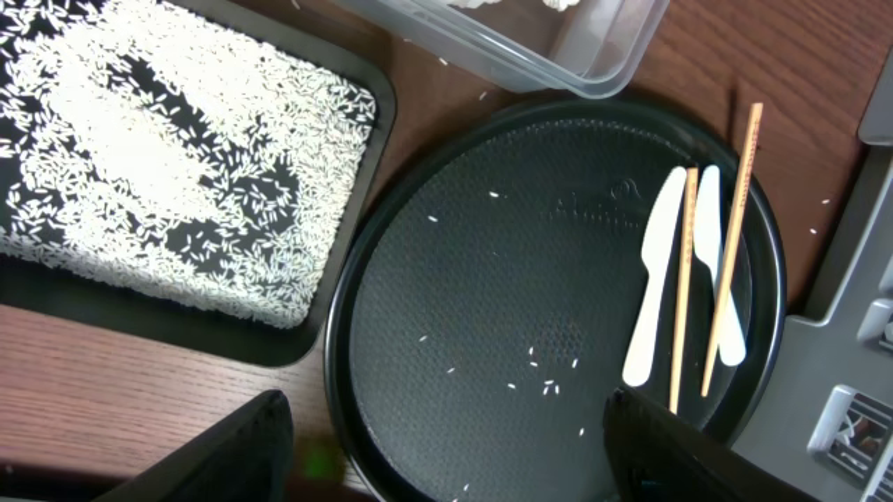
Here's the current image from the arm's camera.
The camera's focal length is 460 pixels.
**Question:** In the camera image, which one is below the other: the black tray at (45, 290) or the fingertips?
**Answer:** the fingertips

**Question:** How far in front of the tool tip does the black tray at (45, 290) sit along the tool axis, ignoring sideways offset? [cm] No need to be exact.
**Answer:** around 15cm

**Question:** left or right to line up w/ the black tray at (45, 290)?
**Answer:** left

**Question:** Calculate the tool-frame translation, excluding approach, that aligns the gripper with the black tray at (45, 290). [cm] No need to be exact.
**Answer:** left 23cm / down 6cm

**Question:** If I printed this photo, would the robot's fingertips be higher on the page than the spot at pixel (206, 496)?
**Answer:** yes

